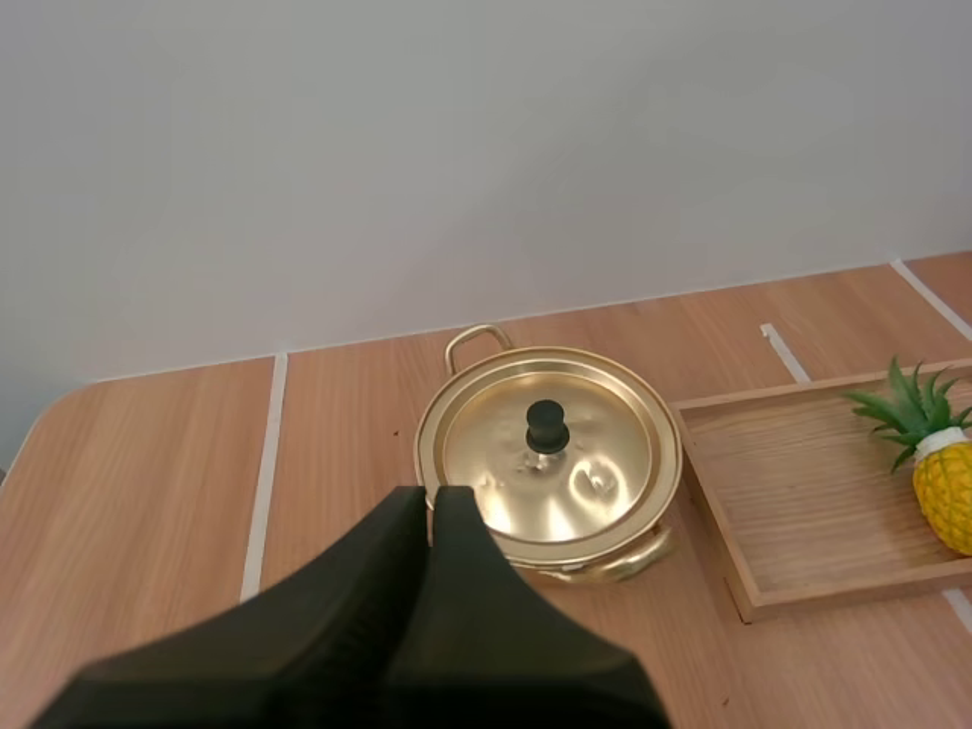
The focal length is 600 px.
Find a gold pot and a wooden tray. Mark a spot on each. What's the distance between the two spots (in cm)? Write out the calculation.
Gold pot: pixel (550, 473), depth ≈ 36.1 cm
Wooden tray: pixel (798, 503), depth ≈ 40.7 cm
Difference across the image ≈ 17.9 cm
Depth difference = 40.7 − 36.1 = 4.6 cm
Total distance = √(difference across the image² + depth difference²) = √(17.9² + 4.6²) = 18.5 cm
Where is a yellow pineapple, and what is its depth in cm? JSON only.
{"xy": [945, 476], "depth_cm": 36.1}
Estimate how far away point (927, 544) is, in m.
0.380
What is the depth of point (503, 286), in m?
0.543
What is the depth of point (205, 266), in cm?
48.5
